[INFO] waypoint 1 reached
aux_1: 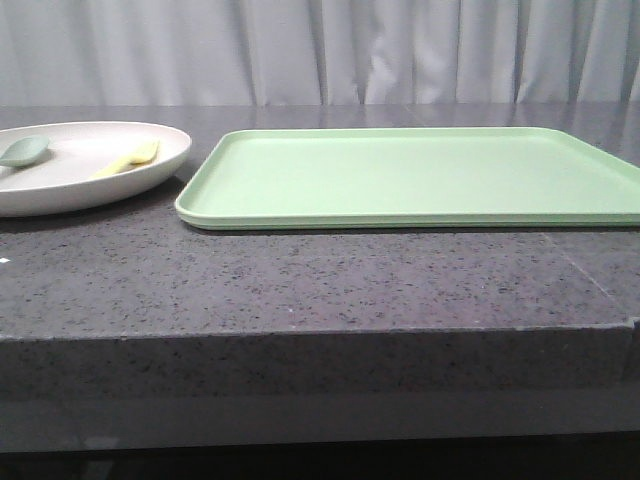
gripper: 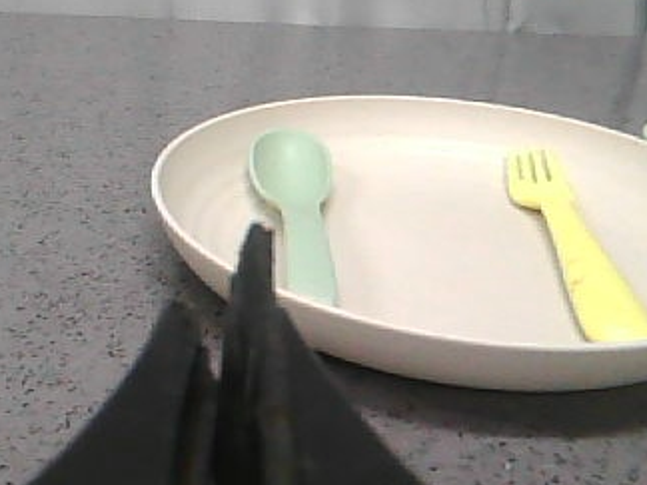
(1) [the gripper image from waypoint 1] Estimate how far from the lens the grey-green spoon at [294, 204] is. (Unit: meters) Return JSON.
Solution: {"value_m": 0.384}
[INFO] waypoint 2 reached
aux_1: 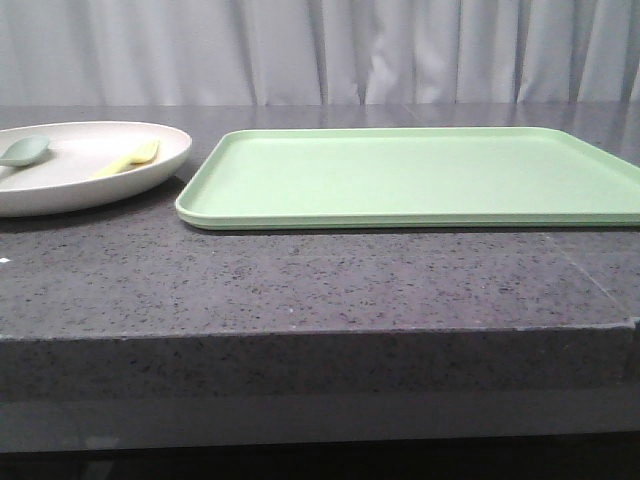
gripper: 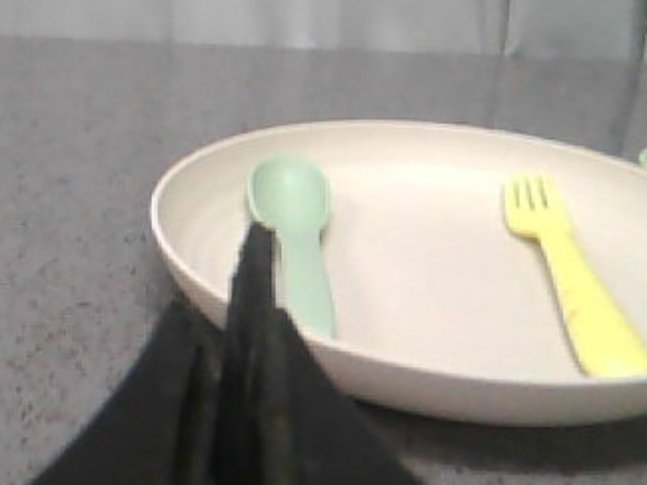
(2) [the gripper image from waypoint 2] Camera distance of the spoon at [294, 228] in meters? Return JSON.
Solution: {"value_m": 0.388}
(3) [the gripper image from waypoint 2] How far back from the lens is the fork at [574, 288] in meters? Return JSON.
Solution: {"value_m": 0.361}
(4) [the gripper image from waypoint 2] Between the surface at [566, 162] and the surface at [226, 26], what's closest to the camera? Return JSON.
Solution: {"value": "surface at [566, 162]"}
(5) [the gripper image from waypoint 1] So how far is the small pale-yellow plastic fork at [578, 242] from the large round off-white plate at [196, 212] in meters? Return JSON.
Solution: {"value_m": 0.141}
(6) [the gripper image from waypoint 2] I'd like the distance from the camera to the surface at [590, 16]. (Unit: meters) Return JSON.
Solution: {"value_m": 0.762}
